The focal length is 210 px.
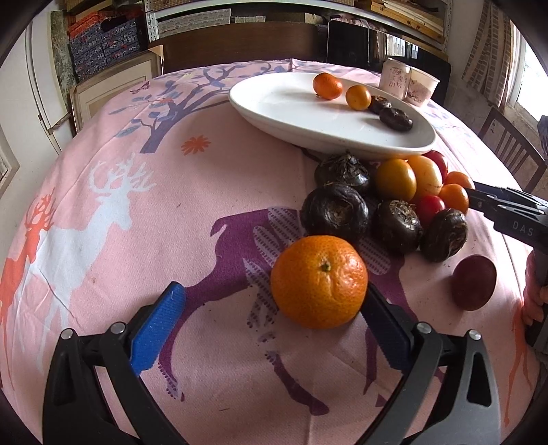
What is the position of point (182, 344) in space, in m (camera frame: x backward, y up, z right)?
(-0.095, -0.065, -0.049)

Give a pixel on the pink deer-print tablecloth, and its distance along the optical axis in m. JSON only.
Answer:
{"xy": [144, 219], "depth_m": 0.143}

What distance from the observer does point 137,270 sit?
119 mm

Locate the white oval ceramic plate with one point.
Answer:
[295,118]

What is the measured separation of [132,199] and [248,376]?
0.164 meters

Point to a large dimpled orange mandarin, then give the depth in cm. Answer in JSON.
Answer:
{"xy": [319, 281], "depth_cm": 8.1}

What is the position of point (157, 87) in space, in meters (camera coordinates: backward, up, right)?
(-0.353, 0.315, -0.260)

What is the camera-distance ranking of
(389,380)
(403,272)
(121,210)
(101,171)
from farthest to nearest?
(101,171), (121,210), (403,272), (389,380)

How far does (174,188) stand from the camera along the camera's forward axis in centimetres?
16.2

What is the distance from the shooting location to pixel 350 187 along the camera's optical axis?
0.126m

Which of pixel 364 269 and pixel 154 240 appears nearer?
pixel 364 269

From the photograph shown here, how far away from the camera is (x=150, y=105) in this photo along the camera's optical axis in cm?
28.7

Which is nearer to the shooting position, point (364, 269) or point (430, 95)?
point (364, 269)

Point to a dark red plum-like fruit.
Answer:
(473, 282)

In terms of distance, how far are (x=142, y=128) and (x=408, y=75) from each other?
50.3 centimetres

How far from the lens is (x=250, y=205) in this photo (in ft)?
0.496

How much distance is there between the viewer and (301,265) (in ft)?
0.286

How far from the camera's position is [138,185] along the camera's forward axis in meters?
0.166

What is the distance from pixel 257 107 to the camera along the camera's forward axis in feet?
0.748

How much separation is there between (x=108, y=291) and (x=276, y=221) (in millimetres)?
129

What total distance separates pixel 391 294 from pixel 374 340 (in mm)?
32
